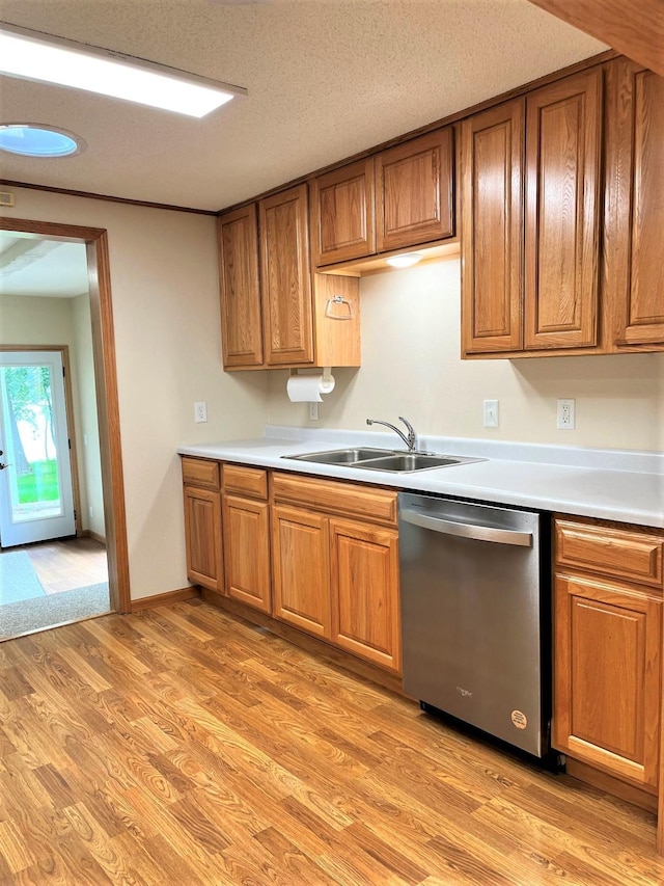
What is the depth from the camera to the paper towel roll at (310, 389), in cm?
359.0
